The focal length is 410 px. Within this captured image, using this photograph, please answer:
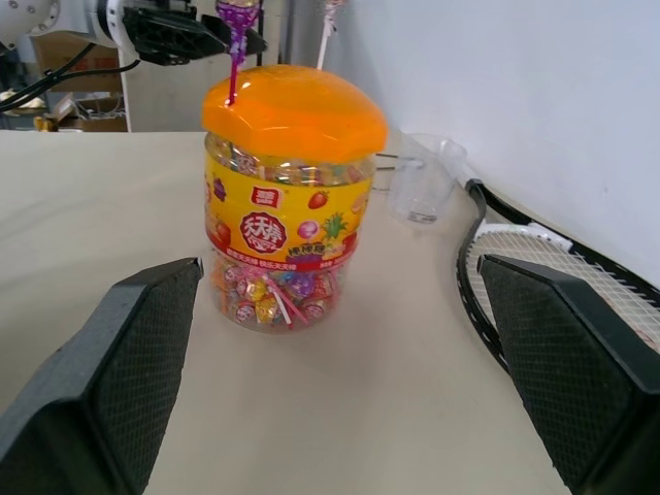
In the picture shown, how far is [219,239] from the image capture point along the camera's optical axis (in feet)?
1.040

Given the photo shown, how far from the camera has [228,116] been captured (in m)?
0.262

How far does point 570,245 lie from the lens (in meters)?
0.531

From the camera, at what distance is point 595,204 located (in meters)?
0.559

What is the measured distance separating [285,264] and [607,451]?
0.260 m

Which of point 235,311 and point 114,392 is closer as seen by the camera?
point 114,392

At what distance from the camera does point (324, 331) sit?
37.5cm

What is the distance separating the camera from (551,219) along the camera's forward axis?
2.030 ft

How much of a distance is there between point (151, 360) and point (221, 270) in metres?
0.276

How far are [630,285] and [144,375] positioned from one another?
0.581 metres

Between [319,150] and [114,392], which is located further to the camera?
[319,150]

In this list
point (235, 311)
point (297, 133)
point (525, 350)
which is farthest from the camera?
point (235, 311)

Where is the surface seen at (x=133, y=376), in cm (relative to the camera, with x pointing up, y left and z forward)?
(-2.2, 3.1, 6.5)

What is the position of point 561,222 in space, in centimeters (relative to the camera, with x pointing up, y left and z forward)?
(3.3, -36.0, 60.6)

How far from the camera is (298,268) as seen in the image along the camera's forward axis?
0.315 meters

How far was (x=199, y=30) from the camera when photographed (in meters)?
0.319

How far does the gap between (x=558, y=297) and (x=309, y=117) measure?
0.219m

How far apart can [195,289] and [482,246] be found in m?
0.451

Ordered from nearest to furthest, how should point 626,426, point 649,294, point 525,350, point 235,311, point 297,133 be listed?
point 626,426
point 525,350
point 297,133
point 235,311
point 649,294

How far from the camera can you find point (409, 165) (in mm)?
548

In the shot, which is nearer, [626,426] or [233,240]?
[626,426]

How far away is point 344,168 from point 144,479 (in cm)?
23.0

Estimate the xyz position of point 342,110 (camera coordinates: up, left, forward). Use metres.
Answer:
(0.090, -0.014, 0.274)
